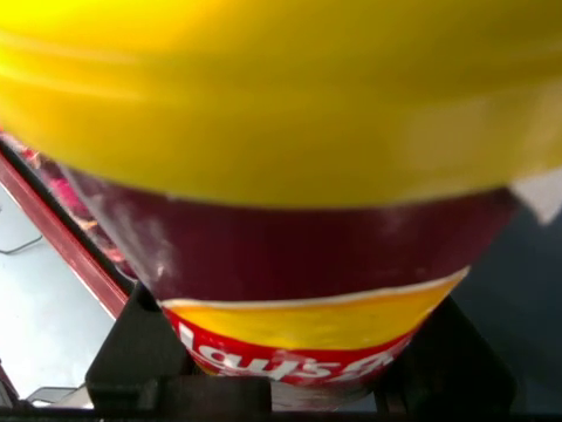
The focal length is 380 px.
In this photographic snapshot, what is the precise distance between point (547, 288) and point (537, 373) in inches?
2.30

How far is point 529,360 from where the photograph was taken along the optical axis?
250 millimetres

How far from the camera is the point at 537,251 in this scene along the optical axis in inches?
11.41

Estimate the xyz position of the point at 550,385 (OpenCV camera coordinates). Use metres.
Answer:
(0.158, 0.103, 0.242)

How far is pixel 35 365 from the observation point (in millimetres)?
1121

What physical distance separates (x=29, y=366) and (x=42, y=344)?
2.82 inches

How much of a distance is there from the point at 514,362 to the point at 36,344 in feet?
4.33

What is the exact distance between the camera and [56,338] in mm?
1149

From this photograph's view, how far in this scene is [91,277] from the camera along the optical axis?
0.28 metres

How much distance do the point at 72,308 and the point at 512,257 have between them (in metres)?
1.26

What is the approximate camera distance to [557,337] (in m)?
0.26

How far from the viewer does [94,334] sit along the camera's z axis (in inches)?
45.25

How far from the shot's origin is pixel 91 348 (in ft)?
3.72

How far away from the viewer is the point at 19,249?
1.28 m

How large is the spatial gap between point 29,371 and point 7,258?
15.99 inches

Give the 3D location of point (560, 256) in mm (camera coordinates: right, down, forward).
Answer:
(194, 32, 287)

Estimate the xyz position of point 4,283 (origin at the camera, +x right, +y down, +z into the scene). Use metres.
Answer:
(-0.948, 0.247, 1.232)
